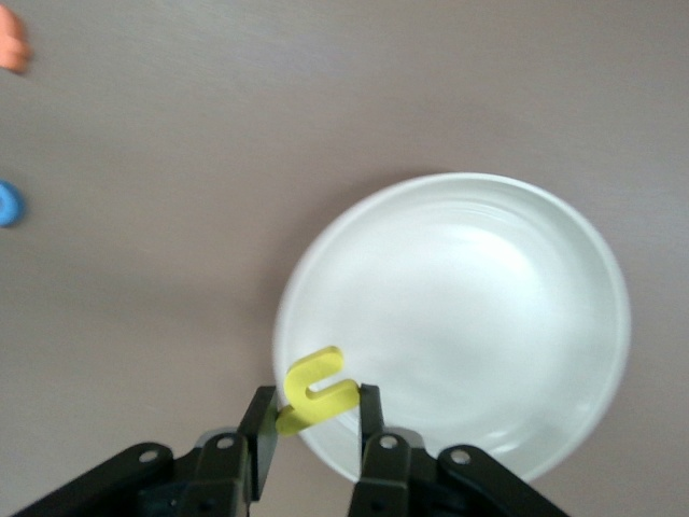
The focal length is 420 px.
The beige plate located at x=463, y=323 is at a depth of 25.2 centimetres.
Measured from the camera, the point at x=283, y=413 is 15.4 centimetres away.
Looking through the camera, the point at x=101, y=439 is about 26.4 centimetres away.
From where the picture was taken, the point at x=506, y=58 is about 22.6 centimetres away.
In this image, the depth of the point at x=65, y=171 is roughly 22.9 centimetres.
